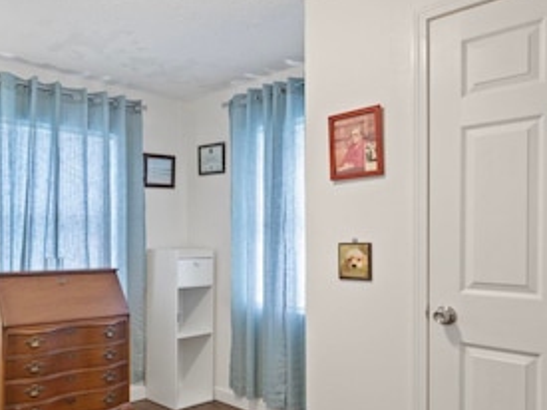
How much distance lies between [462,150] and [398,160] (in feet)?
0.77

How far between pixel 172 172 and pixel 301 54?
54.0 inches

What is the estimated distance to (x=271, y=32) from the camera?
298 cm

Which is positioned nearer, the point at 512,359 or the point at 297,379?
the point at 512,359

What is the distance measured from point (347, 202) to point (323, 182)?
15 cm

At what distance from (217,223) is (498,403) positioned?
2379mm

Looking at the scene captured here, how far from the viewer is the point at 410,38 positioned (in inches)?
88.9

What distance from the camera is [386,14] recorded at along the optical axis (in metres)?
2.34

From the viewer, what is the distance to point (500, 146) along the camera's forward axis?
2050 mm

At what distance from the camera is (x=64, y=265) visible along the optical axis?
3175 mm

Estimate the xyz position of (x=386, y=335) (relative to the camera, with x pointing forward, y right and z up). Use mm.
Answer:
(2254, 433, -546)

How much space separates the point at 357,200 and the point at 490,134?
0.55 m

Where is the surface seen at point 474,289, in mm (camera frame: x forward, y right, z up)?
(2078, 690, -318)

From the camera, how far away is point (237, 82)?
385 centimetres

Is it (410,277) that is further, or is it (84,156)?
(84,156)

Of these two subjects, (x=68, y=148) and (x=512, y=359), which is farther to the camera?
(x=68, y=148)

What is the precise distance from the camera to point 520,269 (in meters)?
1.99

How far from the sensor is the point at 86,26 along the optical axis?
2.64 meters

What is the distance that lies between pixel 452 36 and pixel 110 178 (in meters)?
2.24

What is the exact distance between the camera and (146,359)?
12.2 ft

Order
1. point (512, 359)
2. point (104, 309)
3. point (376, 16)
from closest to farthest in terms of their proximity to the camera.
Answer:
point (512, 359), point (376, 16), point (104, 309)

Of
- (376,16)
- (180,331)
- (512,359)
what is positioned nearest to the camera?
(512,359)

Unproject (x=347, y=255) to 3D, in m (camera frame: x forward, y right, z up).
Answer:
(2.39, 0.29, -0.23)
